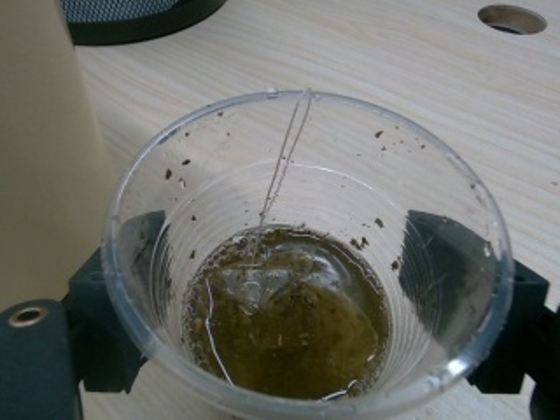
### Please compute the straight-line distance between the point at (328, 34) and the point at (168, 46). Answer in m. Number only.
0.121

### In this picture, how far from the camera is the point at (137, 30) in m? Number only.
0.273

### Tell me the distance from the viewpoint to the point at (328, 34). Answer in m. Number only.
0.293

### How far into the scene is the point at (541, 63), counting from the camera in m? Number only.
0.275

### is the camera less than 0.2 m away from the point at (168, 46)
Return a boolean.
False

